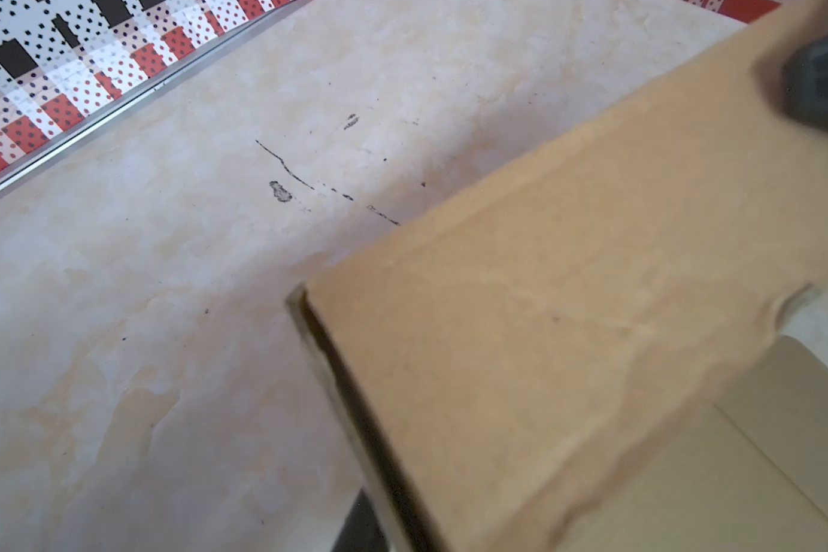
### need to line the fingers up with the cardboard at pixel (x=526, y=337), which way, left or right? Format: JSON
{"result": "right"}

